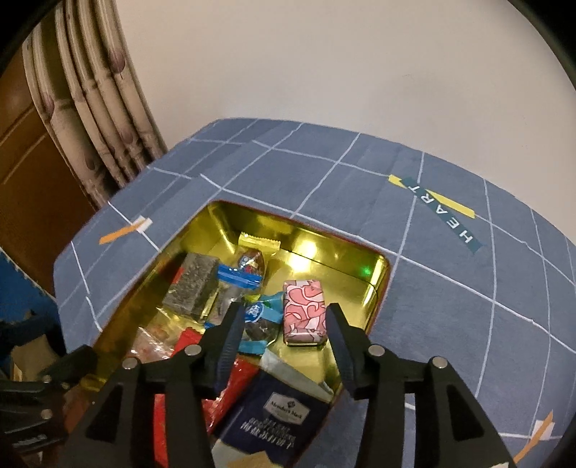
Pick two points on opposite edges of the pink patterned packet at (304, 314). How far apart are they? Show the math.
Physical span ~ 5.0 cm
Opposite edges: (303, 280), (305, 346)
Span in the image = sqrt((305 - 303)**2 + (346 - 280)**2) = 66 px
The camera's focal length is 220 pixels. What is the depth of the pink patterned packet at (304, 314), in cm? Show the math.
Depth = focal length * physical span / span in the image = 220 * 5.0 / 66 = 16.7 cm
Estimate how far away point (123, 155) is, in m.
0.710
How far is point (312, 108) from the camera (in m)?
0.382
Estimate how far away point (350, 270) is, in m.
0.186
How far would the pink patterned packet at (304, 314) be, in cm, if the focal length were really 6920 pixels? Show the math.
Depth = focal length * physical span / span in the image = 6920 * 5.0 / 66 = 524.2 cm
